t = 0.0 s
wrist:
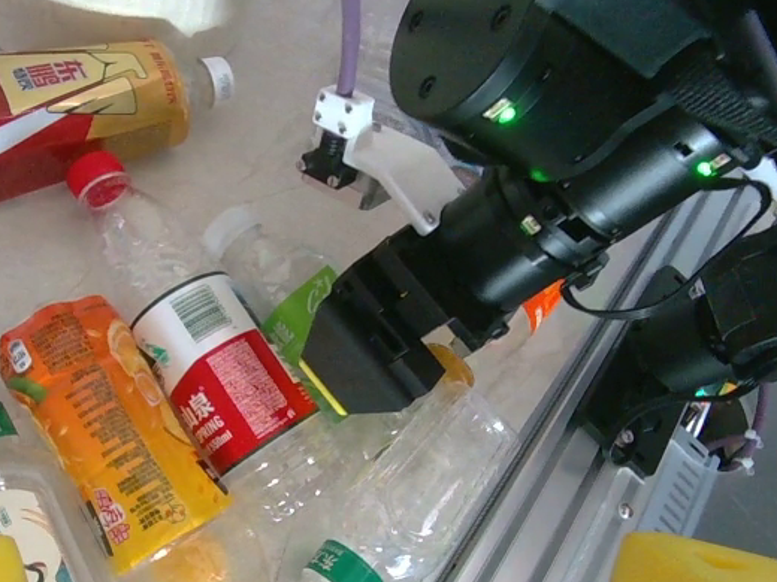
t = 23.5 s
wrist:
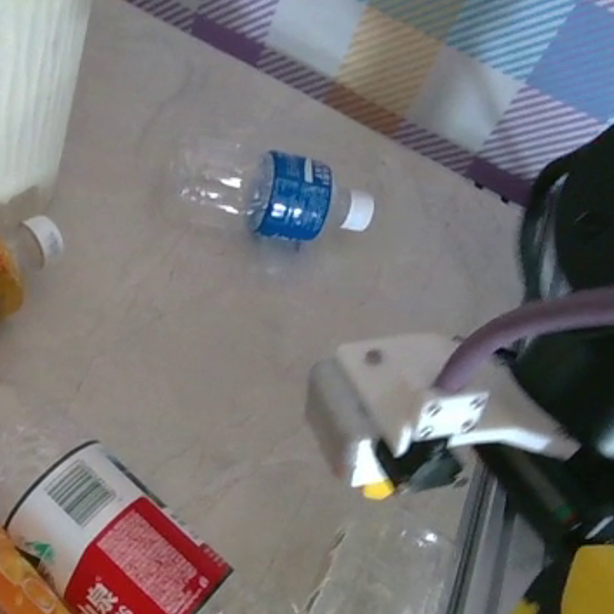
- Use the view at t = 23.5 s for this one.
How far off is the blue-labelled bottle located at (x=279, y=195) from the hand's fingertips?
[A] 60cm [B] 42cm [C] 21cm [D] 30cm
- B
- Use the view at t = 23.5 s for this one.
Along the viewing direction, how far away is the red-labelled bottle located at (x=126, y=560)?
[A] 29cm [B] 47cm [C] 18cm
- A
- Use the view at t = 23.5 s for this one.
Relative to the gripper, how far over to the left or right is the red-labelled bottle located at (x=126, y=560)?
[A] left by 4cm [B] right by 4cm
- A
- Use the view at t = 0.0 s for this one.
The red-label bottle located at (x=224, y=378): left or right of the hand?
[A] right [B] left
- B
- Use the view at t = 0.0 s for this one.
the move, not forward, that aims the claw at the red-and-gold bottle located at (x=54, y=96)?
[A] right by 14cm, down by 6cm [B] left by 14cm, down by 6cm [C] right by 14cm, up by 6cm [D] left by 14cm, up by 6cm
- D
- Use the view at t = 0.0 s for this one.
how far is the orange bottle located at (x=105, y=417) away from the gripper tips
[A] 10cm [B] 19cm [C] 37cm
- B
